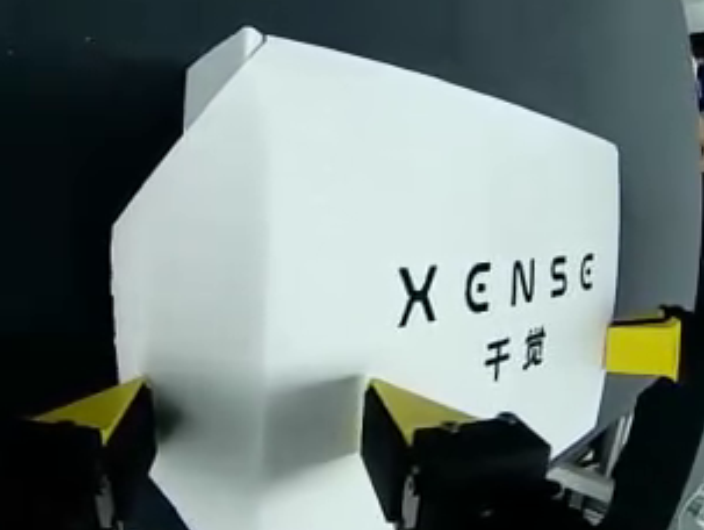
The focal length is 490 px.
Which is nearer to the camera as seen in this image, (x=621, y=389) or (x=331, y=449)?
(x=331, y=449)

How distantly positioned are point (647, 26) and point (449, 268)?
41.6 centimetres

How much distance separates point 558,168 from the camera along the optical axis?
17.3cm

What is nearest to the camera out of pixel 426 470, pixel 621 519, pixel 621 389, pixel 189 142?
pixel 426 470

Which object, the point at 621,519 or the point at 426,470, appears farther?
the point at 621,519

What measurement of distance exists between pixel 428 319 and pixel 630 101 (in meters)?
0.312

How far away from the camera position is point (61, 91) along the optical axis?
10.4cm

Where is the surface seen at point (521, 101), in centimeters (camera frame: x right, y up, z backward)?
(8.7, 7.8, -22.5)

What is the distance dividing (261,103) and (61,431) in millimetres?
76

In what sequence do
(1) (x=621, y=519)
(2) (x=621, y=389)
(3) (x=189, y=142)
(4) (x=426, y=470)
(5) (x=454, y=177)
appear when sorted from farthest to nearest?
(1) (x=621, y=519)
(2) (x=621, y=389)
(5) (x=454, y=177)
(3) (x=189, y=142)
(4) (x=426, y=470)

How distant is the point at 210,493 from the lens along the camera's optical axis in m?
0.112

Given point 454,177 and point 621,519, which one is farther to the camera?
point 621,519

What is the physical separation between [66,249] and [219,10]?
8.3 centimetres

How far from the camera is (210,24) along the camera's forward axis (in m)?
0.127

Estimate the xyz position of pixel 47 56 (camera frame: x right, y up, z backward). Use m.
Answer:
(-0.077, 0.053, -0.100)

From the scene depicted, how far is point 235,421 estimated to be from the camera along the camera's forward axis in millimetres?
106

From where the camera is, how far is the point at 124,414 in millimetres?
91

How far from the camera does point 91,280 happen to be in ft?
0.379

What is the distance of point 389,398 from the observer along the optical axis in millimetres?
106

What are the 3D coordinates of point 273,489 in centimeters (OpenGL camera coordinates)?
(-1.7, -5.5, -10.9)

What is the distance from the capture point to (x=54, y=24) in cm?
10.0

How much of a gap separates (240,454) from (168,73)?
0.102 m
